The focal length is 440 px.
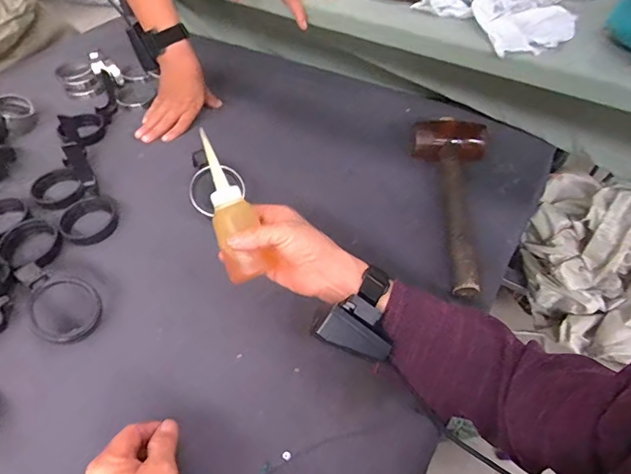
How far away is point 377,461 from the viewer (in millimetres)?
393

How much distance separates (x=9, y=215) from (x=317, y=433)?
1.624ft

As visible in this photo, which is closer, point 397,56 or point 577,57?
point 577,57

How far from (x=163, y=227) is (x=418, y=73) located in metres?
0.427

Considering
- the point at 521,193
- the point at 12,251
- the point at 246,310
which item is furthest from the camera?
the point at 521,193

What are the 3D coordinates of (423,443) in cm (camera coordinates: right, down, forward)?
(9.8, 18.9, 40.3)

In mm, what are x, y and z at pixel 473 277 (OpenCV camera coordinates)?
(174, 45, 488)

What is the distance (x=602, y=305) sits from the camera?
80.7 centimetres

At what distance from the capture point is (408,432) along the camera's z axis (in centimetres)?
40.5

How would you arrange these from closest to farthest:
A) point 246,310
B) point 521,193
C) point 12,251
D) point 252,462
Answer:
point 252,462, point 246,310, point 12,251, point 521,193

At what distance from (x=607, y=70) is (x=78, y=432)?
647mm

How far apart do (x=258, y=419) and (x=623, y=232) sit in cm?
69.0

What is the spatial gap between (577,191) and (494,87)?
1.285ft

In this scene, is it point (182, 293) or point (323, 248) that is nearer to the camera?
point (323, 248)

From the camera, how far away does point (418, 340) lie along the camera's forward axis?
0.410 meters

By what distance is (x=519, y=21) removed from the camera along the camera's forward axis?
0.521 metres

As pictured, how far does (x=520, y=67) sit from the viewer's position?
490 mm

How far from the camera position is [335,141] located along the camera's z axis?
2.232ft

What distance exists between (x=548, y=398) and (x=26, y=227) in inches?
23.75

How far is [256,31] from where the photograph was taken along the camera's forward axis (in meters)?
0.870

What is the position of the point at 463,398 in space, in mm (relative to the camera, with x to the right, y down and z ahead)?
(135, 147, 403)

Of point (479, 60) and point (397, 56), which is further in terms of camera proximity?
point (397, 56)

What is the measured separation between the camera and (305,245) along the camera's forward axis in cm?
40.4
